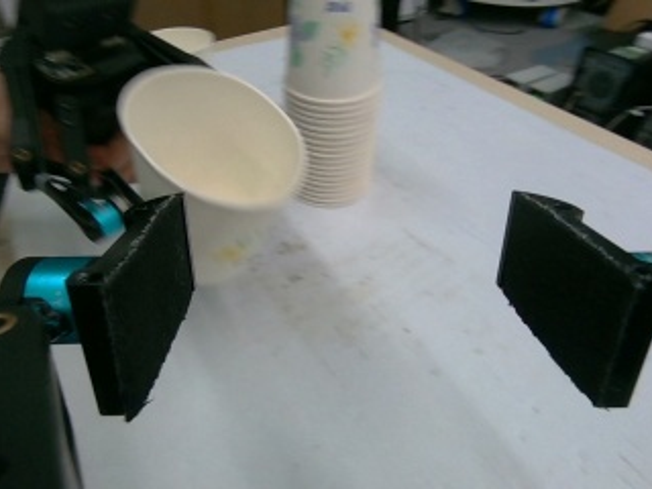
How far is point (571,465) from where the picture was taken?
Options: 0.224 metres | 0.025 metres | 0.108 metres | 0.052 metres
0.224 metres

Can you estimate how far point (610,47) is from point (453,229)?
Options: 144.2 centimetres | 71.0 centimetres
144.2 centimetres

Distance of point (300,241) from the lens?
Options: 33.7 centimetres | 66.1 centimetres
33.7 centimetres

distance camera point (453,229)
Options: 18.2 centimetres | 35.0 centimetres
35.0 centimetres

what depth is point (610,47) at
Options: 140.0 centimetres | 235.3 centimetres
140.0 centimetres

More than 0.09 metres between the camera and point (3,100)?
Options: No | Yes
Yes

